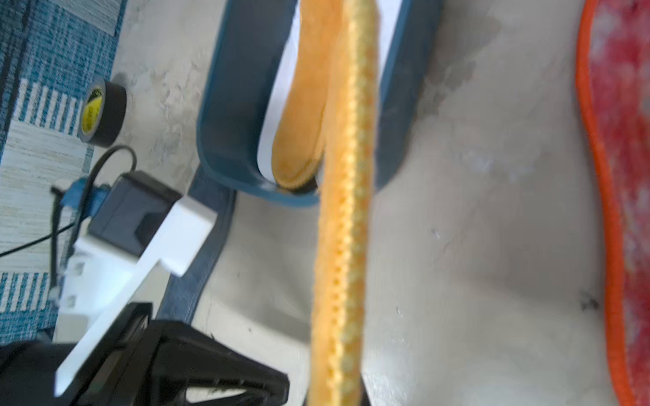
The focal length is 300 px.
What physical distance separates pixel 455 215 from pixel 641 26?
0.12 metres

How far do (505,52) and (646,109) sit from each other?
0.07 metres

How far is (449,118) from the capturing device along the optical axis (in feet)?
0.63

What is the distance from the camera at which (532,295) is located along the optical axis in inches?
6.08

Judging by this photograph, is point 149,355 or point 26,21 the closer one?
point 149,355

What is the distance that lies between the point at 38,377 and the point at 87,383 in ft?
0.09

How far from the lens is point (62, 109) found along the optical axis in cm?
58.9

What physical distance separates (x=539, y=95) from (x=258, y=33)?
225mm

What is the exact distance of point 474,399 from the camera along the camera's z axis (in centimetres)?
16.2

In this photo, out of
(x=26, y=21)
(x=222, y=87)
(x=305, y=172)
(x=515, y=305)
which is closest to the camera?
(x=515, y=305)

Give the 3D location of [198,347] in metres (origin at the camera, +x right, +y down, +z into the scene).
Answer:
(-0.070, 0.075, 0.167)

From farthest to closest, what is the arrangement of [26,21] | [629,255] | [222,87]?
[26,21], [222,87], [629,255]

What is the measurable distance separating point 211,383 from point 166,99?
1.263 feet

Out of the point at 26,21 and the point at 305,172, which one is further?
the point at 26,21

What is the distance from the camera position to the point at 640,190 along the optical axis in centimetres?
13.2

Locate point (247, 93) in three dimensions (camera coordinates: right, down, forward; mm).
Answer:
(-69, -91, 269)

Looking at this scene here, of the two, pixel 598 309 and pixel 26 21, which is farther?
pixel 26 21

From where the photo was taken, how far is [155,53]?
47.1 cm

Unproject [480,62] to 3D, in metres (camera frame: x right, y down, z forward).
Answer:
(0.099, -0.083, 0.187)

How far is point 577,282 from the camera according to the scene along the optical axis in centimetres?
14.5

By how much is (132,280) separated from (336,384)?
0.440ft

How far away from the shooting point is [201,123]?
0.808 feet

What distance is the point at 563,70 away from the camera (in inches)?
6.36
